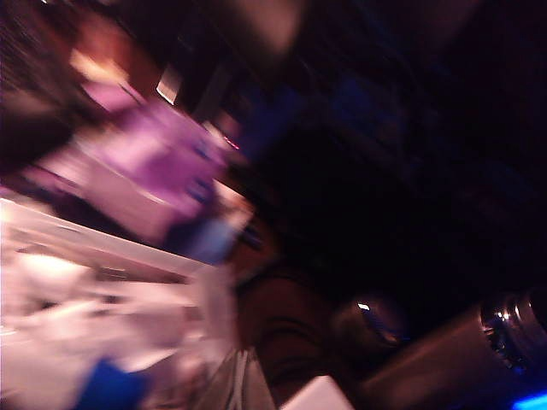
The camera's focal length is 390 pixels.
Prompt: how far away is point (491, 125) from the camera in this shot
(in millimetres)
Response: About 688 mm.

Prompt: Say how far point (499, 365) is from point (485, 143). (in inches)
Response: About 19.5 in.

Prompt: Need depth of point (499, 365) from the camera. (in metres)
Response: About 0.295 m.

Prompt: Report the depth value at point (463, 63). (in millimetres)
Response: About 729 mm.

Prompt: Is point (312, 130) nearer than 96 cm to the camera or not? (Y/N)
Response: Y.

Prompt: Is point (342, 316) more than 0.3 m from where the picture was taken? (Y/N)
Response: Y.

